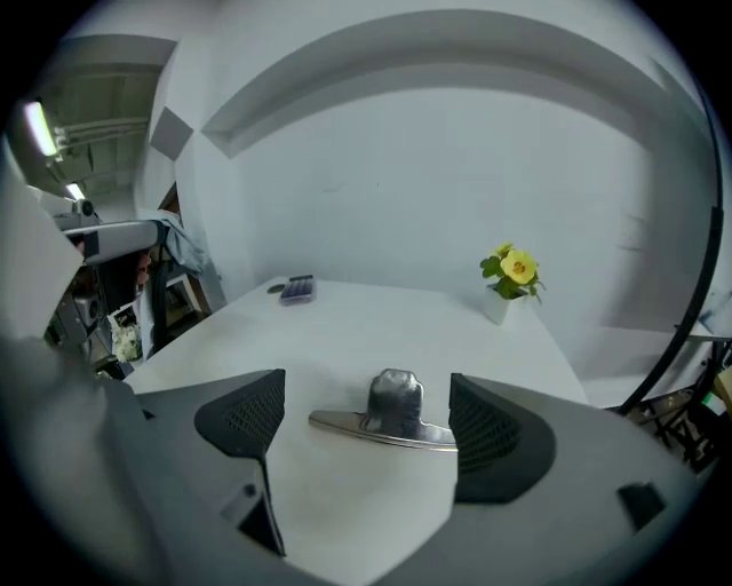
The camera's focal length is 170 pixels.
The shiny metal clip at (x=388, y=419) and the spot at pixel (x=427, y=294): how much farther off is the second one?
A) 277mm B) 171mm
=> A) 277mm
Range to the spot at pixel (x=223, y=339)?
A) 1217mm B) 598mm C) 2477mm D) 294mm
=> D) 294mm
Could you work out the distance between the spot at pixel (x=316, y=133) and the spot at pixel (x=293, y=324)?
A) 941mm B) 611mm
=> B) 611mm
